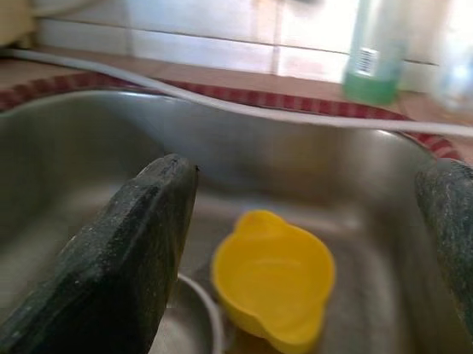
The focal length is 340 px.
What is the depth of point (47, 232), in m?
0.36
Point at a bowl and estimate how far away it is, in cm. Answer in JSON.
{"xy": [271, 279], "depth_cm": 32.6}
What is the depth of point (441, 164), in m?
0.09
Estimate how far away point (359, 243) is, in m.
0.38
